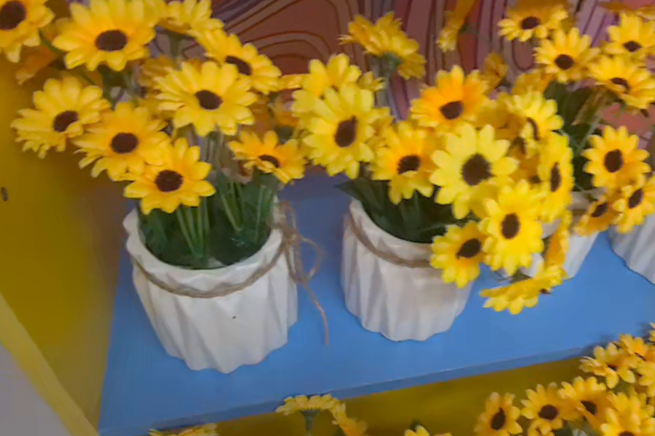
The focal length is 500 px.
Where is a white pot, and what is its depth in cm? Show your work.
Position in the image: (402, 301)
Endpoints: (342, 254), (453, 320)
Span in pixels = sqrt((453 - 342)^2 + (320 - 254)^2) = 129 px
Physical span ≈ 8.2 cm
Depth = focal length * physical span / span in pixels = 500 * 8.2 / 129 = 31.8 cm
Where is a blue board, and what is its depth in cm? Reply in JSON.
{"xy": [606, 301], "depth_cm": 37.9}
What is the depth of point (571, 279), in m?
0.39
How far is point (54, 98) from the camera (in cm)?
21.5
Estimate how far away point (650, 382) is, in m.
0.35
